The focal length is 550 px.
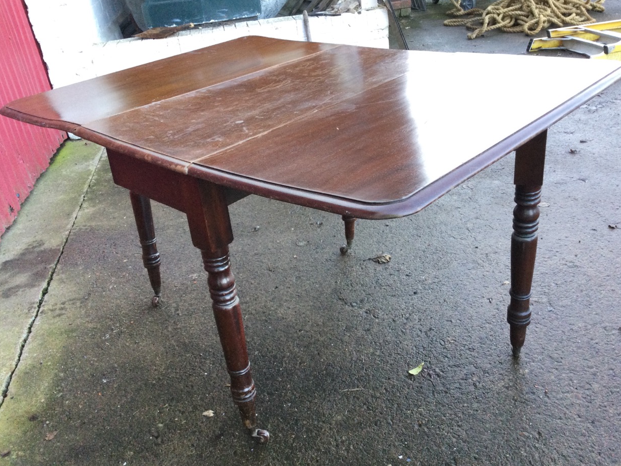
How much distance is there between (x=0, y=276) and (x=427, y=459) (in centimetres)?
217

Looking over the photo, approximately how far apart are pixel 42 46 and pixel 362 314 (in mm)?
3238

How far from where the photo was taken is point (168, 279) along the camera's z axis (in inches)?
101

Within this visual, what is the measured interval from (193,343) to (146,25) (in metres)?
4.51

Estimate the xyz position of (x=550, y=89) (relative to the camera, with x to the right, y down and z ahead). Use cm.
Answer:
(57, -34, 131)

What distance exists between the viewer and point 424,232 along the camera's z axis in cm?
276

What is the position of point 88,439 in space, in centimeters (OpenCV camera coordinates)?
(-70, 65, 174)

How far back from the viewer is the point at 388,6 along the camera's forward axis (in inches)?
188

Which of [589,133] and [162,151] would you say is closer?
[162,151]

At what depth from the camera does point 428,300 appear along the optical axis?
2253 millimetres

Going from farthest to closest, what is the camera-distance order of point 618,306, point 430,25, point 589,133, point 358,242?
point 430,25
point 589,133
point 358,242
point 618,306

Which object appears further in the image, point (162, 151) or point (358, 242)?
point (358, 242)

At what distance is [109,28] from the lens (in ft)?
16.8

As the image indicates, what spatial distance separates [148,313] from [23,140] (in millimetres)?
1850

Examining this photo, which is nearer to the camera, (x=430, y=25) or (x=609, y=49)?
(x=609, y=49)

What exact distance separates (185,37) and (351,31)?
1.33 meters

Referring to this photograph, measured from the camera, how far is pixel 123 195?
136 inches

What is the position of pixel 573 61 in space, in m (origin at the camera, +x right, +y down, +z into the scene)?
(0.71, -0.46, 1.49)

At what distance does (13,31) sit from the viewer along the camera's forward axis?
362cm

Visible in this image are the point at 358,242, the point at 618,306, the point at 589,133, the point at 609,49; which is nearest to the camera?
the point at 618,306

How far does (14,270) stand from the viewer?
271 cm

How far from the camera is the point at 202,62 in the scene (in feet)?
7.26

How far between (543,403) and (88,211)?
266 cm
